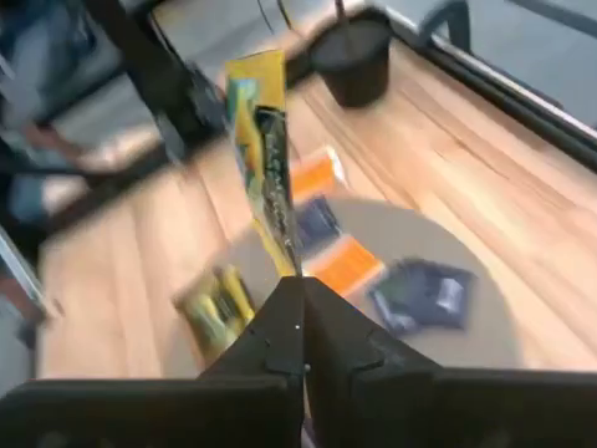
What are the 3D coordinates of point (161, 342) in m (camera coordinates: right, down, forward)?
(-0.177, 0.153, 0.501)

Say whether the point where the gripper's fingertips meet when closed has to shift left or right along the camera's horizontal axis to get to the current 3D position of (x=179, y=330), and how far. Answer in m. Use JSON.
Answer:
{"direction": "left", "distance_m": 0.153}

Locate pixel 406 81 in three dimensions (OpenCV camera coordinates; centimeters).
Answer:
(15.7, -21.1, 61.2)

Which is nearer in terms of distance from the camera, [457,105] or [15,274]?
[457,105]

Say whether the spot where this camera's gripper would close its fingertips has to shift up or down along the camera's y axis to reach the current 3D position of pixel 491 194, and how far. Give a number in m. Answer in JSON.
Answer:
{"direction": "up", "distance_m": 0.051}

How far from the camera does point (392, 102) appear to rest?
0.60 metres

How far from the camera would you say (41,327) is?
1.939ft

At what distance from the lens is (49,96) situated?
89.9 cm

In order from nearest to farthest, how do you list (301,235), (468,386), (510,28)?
(468,386) < (301,235) < (510,28)

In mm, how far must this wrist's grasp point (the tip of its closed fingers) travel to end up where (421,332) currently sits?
330

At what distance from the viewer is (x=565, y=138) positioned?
1.507 ft

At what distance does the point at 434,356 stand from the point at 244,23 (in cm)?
254.1

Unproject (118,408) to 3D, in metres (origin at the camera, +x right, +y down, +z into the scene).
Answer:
(-0.016, 0.016, 0.033)

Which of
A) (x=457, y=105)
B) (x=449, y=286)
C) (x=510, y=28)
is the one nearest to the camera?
(x=449, y=286)

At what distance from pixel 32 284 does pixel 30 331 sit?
0.289 feet

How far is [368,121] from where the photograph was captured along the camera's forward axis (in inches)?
23.33

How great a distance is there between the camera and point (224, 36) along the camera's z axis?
7.954 feet

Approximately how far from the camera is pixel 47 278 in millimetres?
651

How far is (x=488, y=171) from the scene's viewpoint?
0.48 metres

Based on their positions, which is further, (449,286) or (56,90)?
(56,90)

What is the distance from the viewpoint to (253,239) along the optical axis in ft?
1.78

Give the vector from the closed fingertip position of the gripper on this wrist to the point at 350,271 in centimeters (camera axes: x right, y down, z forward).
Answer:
(5.7, 3.5, 35.3)

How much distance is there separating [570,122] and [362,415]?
1.689ft

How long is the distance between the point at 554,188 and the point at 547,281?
109 millimetres

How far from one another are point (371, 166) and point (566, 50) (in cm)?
153.8

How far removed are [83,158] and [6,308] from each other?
0.34 metres

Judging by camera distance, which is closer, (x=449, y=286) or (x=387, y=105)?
(x=449, y=286)
